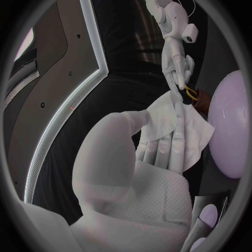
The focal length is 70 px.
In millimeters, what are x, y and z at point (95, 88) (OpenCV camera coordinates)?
(-575, -563, 1168)

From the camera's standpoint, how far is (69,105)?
94.8cm

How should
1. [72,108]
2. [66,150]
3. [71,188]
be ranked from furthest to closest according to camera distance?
[72,108] → [66,150] → [71,188]

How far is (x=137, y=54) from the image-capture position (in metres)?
0.877

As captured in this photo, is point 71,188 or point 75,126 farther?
point 75,126

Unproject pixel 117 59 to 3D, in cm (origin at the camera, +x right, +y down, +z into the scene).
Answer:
(-17.7, -99.0, 107.4)

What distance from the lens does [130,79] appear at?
105.9 centimetres

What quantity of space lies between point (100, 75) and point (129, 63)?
0.582 meters

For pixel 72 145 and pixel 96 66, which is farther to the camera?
pixel 96 66

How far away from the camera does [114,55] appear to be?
1.057 meters

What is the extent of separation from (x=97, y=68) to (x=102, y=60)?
0.547ft

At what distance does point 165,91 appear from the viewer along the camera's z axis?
80.2 cm

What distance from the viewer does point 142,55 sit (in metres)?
0.850

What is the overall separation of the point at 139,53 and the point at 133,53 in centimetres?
9.8

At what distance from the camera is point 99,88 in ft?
3.723

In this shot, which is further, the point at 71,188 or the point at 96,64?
the point at 96,64

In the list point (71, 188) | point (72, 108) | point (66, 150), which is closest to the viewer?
point (71, 188)

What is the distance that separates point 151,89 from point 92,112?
83.3 centimetres

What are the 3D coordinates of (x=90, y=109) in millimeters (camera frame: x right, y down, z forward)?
(-531, -197, 931)

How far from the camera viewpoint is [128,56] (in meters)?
0.958

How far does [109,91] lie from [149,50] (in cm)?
78.4

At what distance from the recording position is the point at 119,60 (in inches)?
42.19

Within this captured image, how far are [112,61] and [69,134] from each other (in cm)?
127.2
